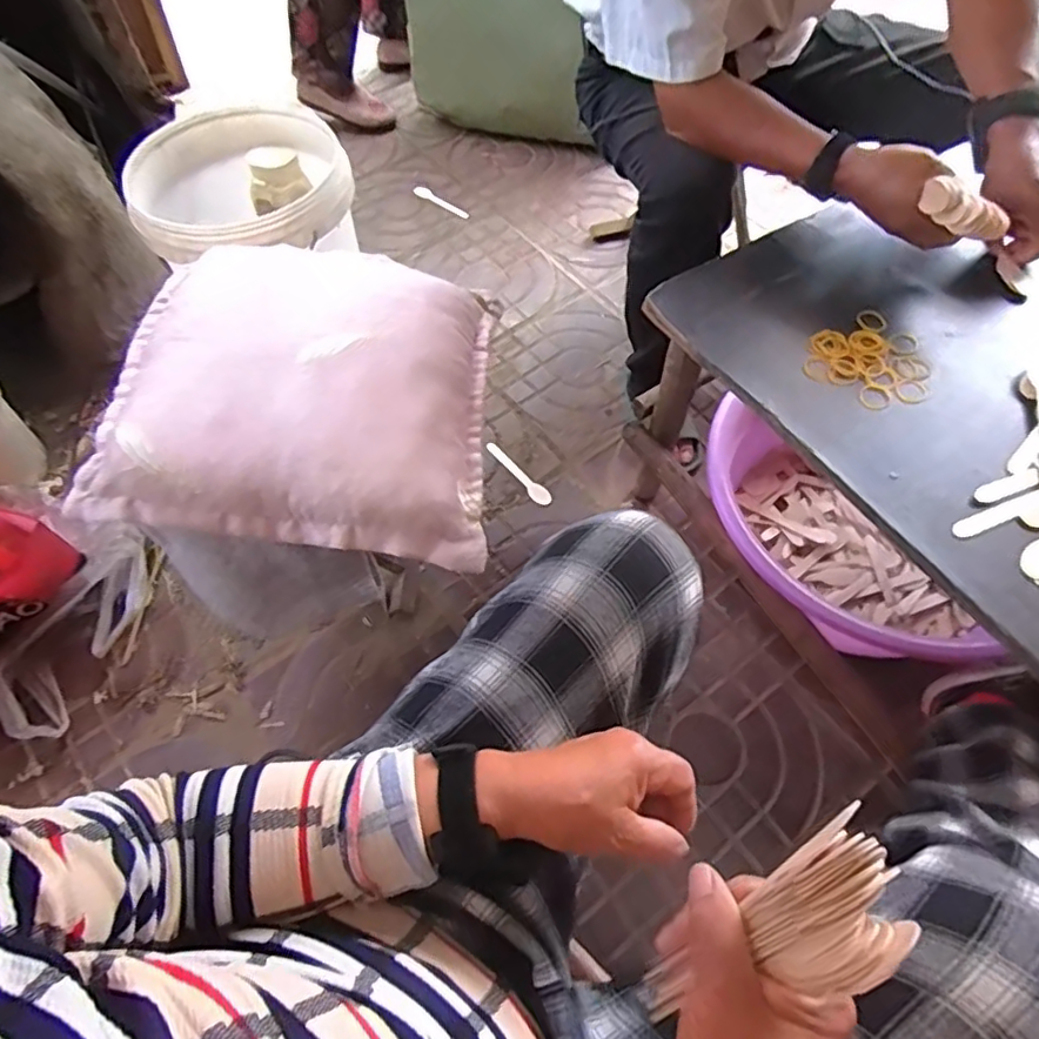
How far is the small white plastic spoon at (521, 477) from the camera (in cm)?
114.6
